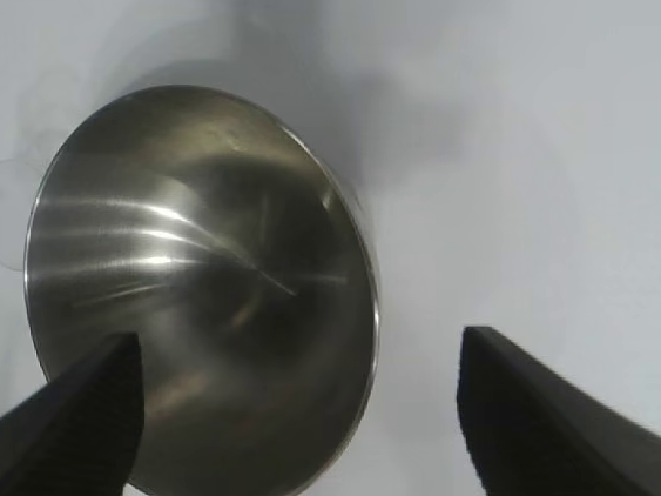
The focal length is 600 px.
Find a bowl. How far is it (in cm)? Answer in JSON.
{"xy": [203, 292], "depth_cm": 37.4}
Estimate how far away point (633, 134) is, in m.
0.296
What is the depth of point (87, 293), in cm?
34.1
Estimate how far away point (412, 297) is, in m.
0.339
